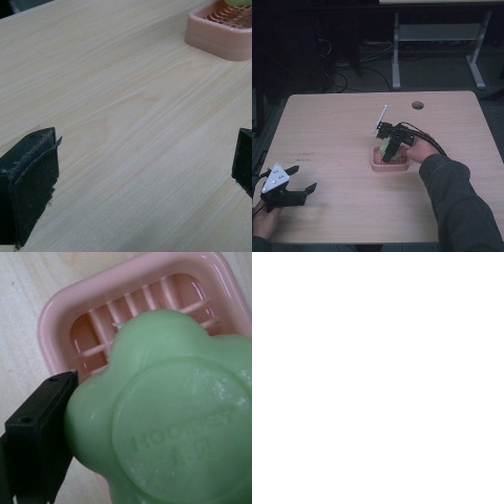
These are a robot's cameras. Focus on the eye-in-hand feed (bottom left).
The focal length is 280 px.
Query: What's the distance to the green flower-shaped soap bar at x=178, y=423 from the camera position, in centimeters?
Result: 6.7
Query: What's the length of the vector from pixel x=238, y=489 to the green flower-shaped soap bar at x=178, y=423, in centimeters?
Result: 2.4
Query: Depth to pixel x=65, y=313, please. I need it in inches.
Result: 4.5
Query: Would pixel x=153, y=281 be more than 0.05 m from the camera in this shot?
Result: Yes
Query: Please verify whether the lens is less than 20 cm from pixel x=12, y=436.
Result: Yes
